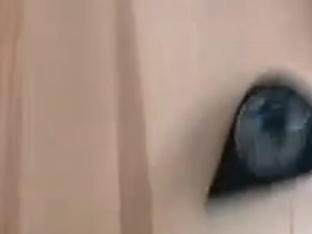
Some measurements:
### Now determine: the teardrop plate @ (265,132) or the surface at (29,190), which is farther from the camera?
teardrop plate @ (265,132)

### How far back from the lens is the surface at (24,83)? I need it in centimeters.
21.3

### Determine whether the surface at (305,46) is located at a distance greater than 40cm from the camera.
no

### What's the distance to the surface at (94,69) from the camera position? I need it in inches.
9.1

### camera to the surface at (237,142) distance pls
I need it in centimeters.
24.0

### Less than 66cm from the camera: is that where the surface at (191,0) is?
yes

